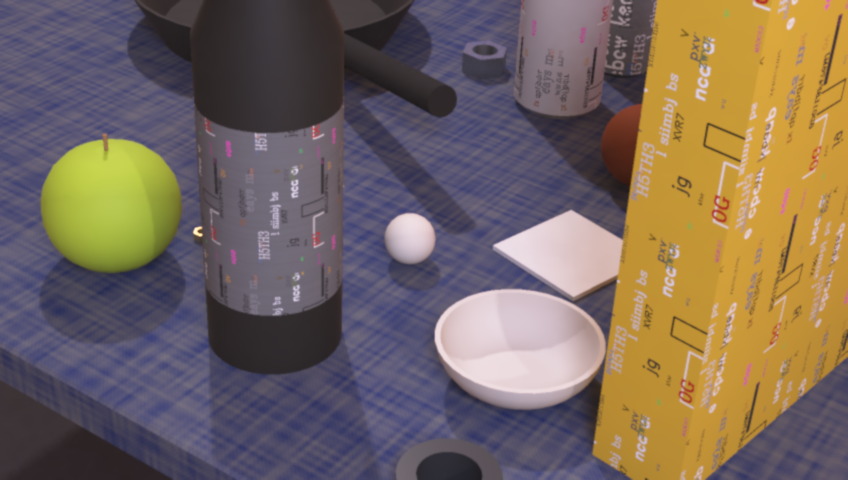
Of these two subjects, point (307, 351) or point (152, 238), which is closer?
point (307, 351)

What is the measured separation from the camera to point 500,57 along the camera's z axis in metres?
1.046

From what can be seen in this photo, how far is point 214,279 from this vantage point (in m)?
0.717

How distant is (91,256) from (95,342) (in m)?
0.054

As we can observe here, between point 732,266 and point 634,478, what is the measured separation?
139 mm

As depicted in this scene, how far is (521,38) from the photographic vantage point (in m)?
0.984

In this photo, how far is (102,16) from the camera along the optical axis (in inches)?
44.20

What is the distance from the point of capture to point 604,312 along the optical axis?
796mm

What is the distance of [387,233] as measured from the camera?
820mm

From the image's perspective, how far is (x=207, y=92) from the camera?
0.654m

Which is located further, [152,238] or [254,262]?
[152,238]

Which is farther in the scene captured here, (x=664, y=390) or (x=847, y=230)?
(x=847, y=230)

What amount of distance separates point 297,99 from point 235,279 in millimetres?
112

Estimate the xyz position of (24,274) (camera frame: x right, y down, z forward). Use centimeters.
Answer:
(-24.0, 2.1, 80.6)

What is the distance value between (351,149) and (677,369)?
0.386 meters

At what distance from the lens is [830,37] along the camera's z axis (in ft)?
1.872

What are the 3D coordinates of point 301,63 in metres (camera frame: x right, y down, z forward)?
(-0.058, -0.084, 0.639)
